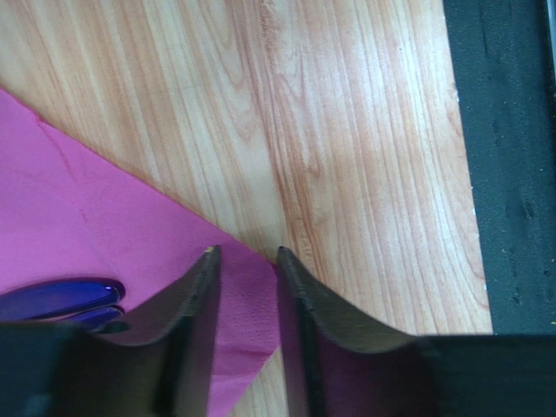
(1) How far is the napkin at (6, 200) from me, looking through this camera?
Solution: 164 mm.
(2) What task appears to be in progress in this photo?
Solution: The gripper appears to be grasping or folding a corner of a pink cloth.
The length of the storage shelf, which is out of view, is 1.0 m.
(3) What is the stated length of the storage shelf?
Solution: 1.0 m
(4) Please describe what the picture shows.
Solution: The picture shows a gripper's dark fingers at the corner of a pink cloth on a wood-grain surface, with glossy dark purple-blue objects at the left and a dark strip at the right.
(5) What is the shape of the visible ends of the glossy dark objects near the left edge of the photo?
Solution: Rounded and elongated
